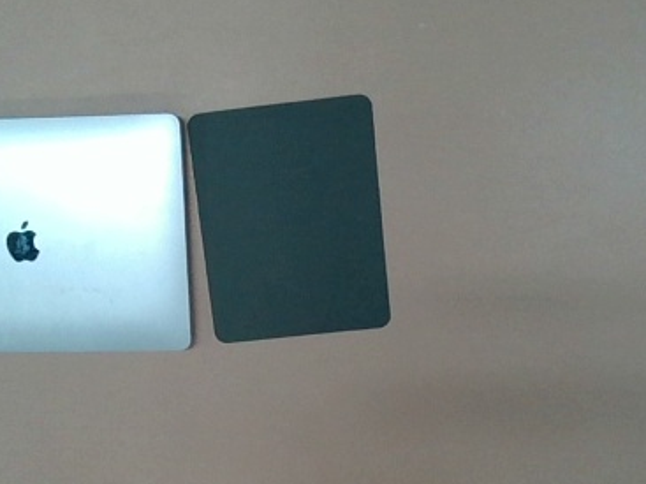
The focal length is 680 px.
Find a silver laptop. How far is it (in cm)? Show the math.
Location: (18, 234)
Edge pixels: (15, 120), (22, 351)
Span in the image = √((22 − 15)² + (351 − 120)²) = 231 px
Real span ≈ 21.1 cm
Distance = focal length × real span / span in the image = 680 × 21.1 / 231 = 62.1 cm
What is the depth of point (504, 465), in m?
0.659
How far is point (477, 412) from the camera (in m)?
0.649
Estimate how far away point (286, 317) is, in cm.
63.7
